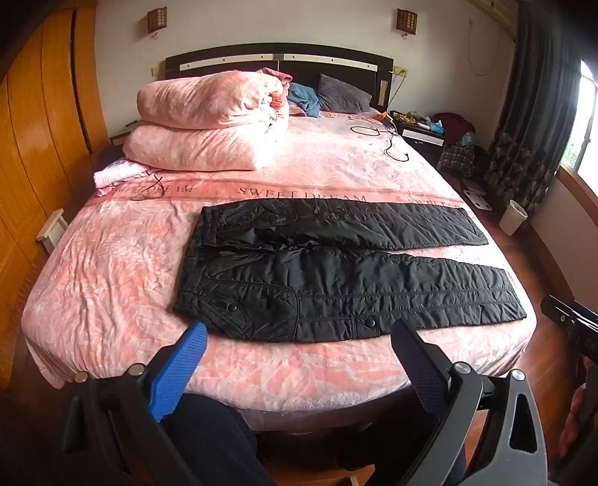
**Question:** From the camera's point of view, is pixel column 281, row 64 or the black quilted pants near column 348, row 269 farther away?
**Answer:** pixel column 281, row 64

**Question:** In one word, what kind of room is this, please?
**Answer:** Bedroom

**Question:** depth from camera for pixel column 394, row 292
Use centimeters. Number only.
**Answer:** 46.6

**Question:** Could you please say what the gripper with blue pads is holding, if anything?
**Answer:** The gripper is not holding anything.

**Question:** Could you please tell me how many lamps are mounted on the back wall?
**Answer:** Two lamps

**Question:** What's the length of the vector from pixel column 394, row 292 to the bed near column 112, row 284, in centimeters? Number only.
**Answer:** 67.4

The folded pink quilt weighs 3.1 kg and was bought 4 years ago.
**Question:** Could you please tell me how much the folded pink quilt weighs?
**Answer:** 3.1 kg

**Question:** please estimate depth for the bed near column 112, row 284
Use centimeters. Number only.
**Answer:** 43.1

